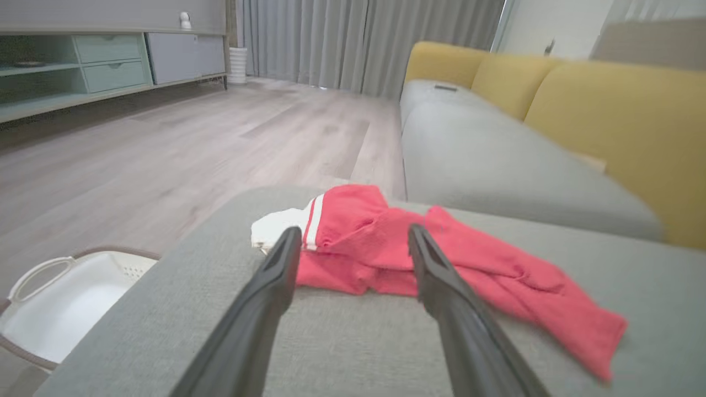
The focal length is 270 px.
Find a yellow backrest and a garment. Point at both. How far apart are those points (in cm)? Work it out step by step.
Yellow backrest: pixel (621, 112), depth ≈ 85.1 cm
Garment: pixel (354, 259), depth ≈ 25.9 cm
Difference across the image ≈ 96.5 cm
Depth difference = 85.1 - 25.9 = 59.2 cm
Straight-line distance = sqrt(difference across the image^2 + depth difference^2) = sqrt(96.5^2 + 59.2^2) = 113.2 cm
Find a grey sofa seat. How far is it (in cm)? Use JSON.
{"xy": [483, 167], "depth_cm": 67.5}
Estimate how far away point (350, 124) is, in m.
2.129
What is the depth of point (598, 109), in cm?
95.4
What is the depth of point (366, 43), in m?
3.210
